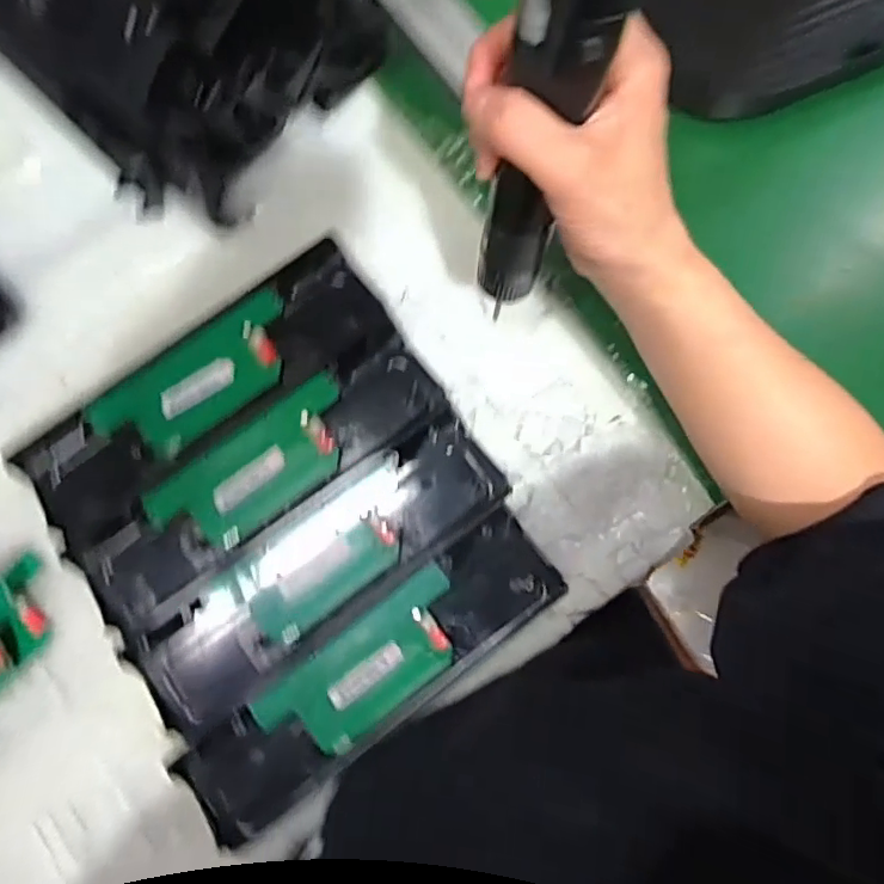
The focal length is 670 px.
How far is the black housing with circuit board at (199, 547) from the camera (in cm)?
42.0
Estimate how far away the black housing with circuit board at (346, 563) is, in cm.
41.2
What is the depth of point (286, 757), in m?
0.395
